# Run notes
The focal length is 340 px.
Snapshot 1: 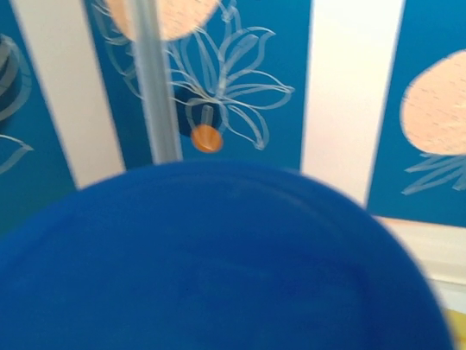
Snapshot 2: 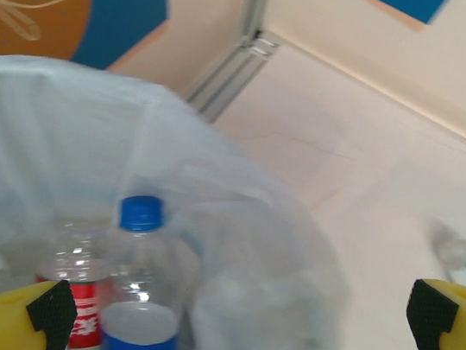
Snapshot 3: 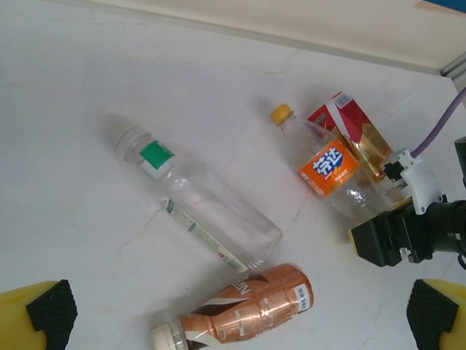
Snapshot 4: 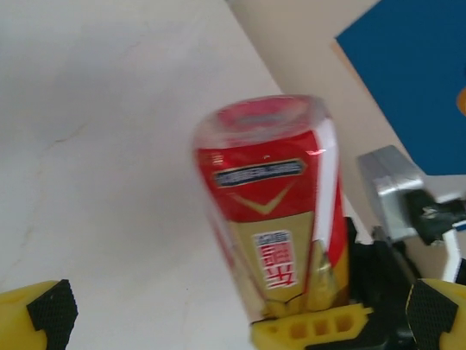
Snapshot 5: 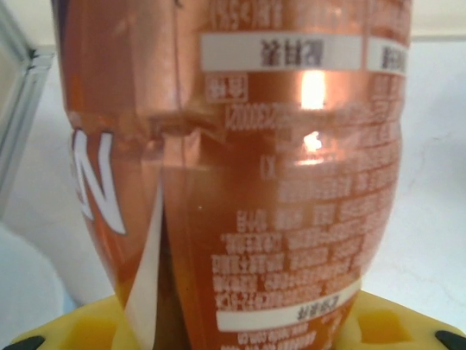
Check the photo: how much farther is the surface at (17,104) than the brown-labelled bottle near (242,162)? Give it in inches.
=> The surface at (17,104) sits 21.4 inches further back.
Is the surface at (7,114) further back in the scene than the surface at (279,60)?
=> yes
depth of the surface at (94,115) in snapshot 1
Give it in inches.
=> Its depth is about 19.3 inches.
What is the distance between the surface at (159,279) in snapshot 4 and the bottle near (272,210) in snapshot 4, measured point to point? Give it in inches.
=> About 9.4 inches.
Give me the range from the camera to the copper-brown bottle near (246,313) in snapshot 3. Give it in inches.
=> It's about 12.8 inches away.
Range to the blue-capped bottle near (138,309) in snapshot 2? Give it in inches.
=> About 9.4 inches.
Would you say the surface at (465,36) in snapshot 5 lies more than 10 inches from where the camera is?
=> yes
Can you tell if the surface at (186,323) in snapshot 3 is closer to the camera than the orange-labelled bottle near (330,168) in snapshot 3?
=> yes
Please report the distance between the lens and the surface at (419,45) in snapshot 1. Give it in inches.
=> It's roughly 19.0 inches from the lens.
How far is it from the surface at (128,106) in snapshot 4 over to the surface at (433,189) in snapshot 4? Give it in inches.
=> Somewhere around 13.8 inches.
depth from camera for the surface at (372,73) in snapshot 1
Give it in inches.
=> 20.5 inches from the camera.
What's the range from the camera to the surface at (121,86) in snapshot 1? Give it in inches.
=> Looks like 21.4 inches.
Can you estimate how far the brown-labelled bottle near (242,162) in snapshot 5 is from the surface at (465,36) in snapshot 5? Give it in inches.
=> 32.7 inches or so.
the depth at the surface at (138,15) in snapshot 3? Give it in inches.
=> Approximately 19.4 inches.
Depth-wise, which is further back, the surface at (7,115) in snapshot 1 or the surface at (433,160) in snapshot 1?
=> My answer is the surface at (433,160) in snapshot 1.
